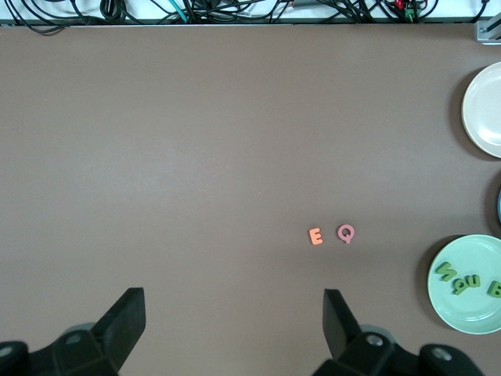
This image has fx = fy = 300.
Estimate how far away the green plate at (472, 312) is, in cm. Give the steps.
True span ≈ 19.0 cm
Opposite edges: (464, 236), (464, 331)
Span in the image = 331 - 236 = 95 px
Distance = focal length · true span / span in the image = 300 · 19.0 / 95 = 60.0 cm
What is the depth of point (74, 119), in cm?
62.7
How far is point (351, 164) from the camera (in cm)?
62.8
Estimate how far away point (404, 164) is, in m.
0.629
